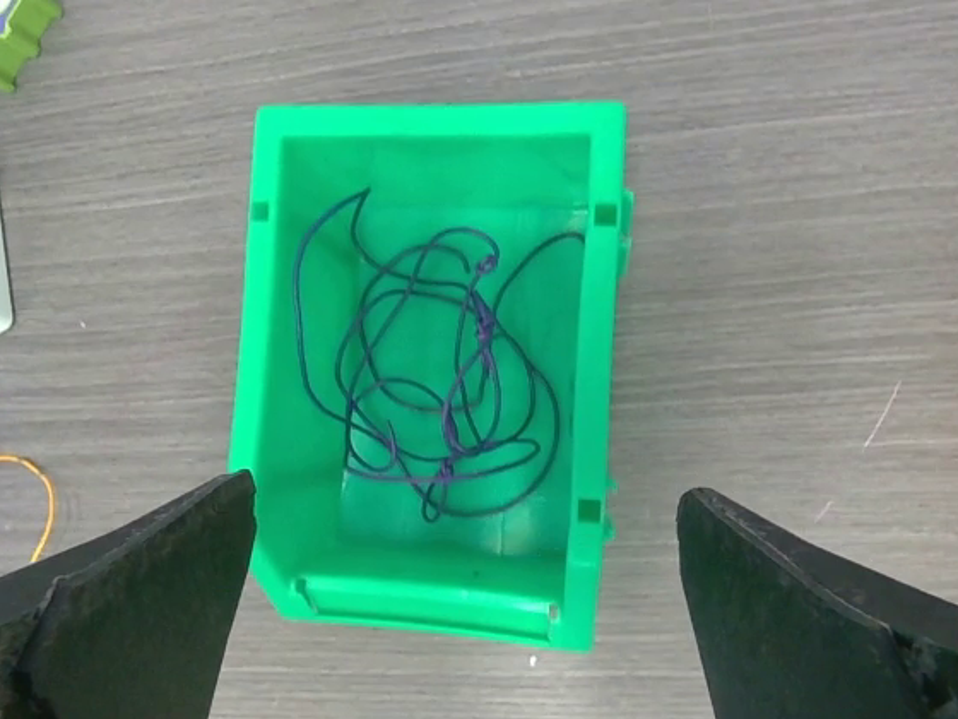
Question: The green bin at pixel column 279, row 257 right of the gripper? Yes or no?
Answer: No.

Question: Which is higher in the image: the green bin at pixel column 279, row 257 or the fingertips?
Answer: The green bin at pixel column 279, row 257.

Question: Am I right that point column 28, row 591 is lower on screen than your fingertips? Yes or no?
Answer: Yes.

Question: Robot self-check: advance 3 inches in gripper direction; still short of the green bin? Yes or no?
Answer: Yes.

